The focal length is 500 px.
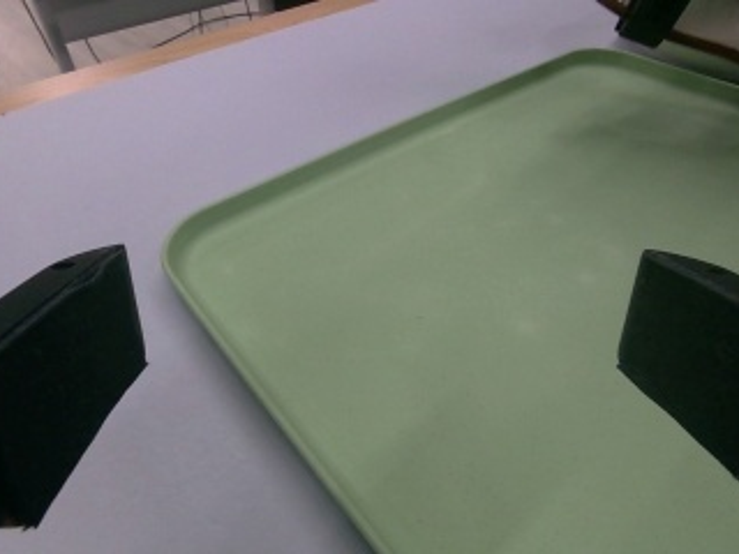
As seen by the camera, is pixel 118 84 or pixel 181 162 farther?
pixel 118 84

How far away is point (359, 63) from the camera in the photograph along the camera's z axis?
1.346 ft

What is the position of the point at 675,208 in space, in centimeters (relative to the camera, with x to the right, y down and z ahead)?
(16.0, -3.6, 26.9)

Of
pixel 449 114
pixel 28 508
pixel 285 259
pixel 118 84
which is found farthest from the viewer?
pixel 118 84

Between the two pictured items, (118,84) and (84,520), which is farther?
(118,84)

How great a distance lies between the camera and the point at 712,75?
36.3 cm

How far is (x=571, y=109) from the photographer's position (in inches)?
13.69

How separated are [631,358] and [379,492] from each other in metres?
0.10

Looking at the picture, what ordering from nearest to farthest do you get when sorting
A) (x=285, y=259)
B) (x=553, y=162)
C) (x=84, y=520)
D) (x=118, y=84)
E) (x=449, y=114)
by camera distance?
(x=84, y=520), (x=285, y=259), (x=553, y=162), (x=449, y=114), (x=118, y=84)

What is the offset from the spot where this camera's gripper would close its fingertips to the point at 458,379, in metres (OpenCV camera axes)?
(0.029, 0.037, 0.079)

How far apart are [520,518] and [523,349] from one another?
2.60 inches

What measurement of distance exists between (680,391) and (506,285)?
0.14 meters

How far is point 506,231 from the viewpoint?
253mm

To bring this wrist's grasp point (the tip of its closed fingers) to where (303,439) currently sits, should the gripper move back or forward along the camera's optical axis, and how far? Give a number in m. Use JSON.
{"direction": "forward", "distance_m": 0.061}

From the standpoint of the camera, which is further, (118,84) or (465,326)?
(118,84)

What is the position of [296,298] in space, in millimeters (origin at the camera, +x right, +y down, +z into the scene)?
(-32, 10, 220)

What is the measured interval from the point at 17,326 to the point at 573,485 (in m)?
0.16

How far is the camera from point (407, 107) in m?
0.35

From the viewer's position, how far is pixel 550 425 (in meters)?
0.18

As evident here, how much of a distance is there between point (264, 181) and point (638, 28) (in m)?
0.24

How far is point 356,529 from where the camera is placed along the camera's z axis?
0.15 meters

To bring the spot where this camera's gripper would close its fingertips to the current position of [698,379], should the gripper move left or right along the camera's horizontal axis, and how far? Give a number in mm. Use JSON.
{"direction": "right", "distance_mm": 48}

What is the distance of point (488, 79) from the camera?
15.31 inches

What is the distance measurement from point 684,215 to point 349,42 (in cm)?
30.9

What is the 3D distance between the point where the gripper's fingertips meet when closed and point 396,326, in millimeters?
100

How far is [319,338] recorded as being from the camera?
0.671ft

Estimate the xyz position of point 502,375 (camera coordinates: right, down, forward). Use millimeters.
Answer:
(50, 37, 194)
